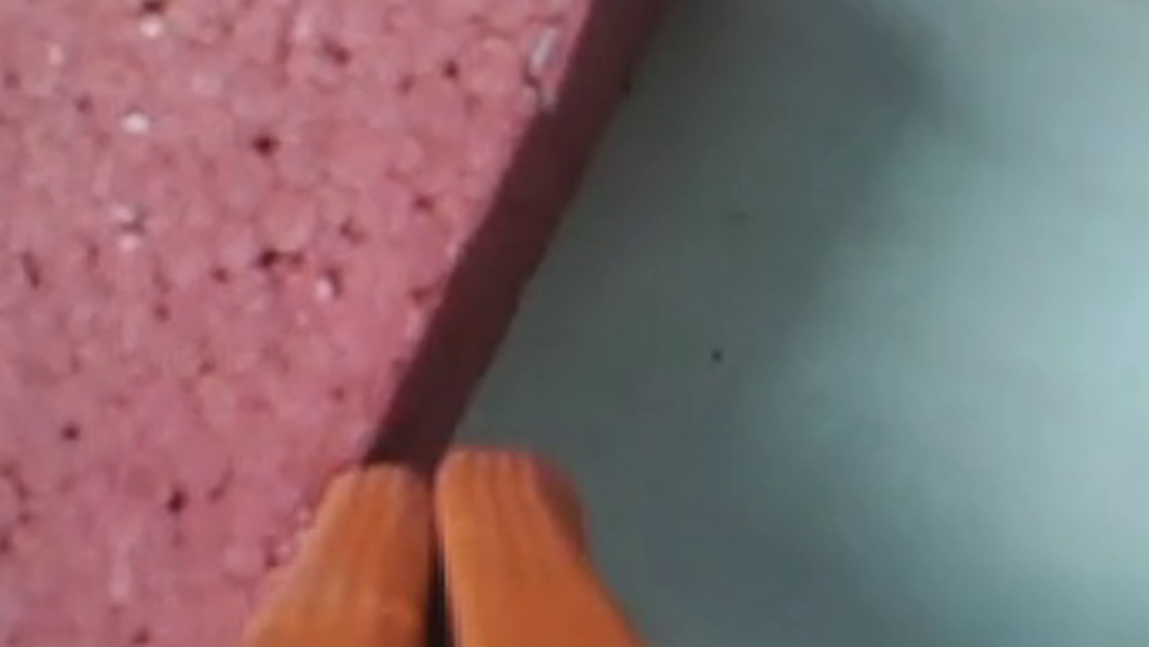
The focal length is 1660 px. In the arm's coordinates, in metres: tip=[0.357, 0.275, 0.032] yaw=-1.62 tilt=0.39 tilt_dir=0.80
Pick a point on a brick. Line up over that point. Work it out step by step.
Brick: at (8, 55)
Spot straight below the gripper: (559, 434)
Error right in the picture ≈ -0.033 m
Error up in the picture ≈ 0.036 m
Picture right, in the arm's axes = (cos(yaw), sin(yaw)) = (cos(-1.62), sin(-1.62)) = (-0.049, -0.999)
Picture up, in the arm's axes = (-sin(yaw), cos(yaw)) = (0.999, -0.049)
Move = error right × picture right + error up × picture up = -0.033 × (-0.049, -0.999) + 0.036 × (0.999, -0.049) = (0.038, 0.031) m
Goal = tip + move = (0.357, 0.275) + (0.038, 0.031) = (0.395, 0.306) m
Length of the move = √(0.038² + 0.031²) = 0.049 m
Lined up already (within 0.02 m)? 0.049 ≥ 0.02, so no
